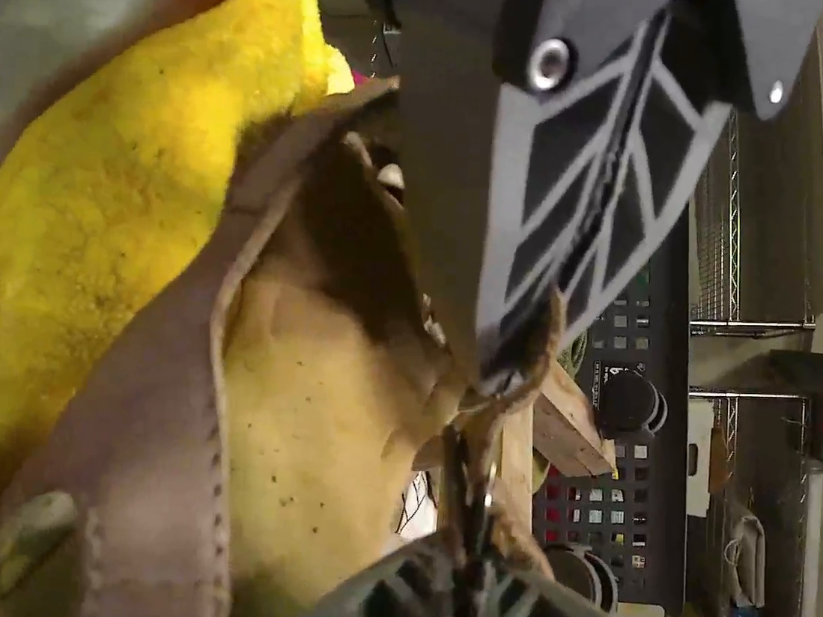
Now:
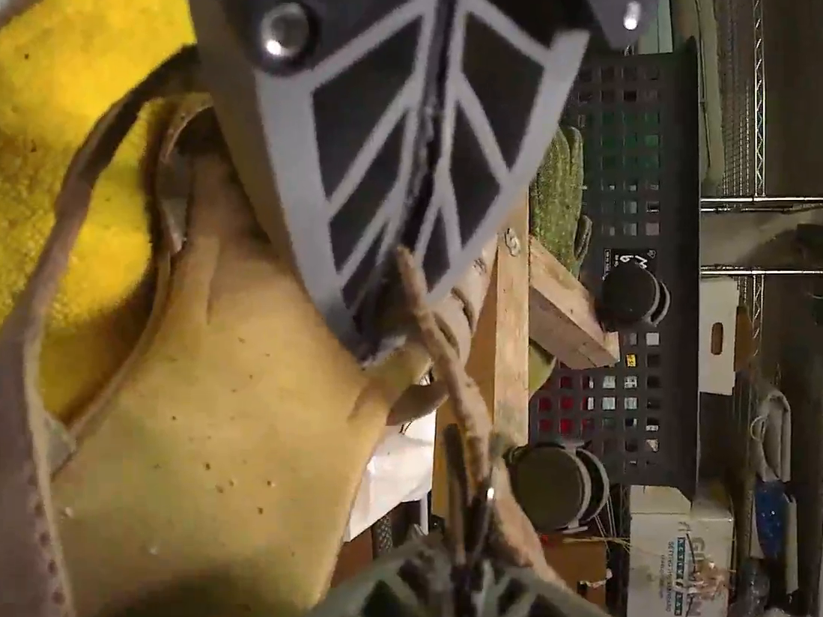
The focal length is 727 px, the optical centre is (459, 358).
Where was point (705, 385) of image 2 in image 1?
[688, 503]
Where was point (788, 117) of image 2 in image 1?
[761, 247]
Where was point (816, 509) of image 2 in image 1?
out of view
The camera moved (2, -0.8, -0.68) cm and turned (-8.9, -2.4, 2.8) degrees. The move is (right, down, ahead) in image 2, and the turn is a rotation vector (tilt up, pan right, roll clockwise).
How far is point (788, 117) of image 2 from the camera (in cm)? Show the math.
In image 1: (761, 247)
Lens distortion: too large to triangulate
Depth by eye ≈ 222.5 cm
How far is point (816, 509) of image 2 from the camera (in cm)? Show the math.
In image 1: out of view, so can't triangulate
Depth by eye ≈ 220.5 cm
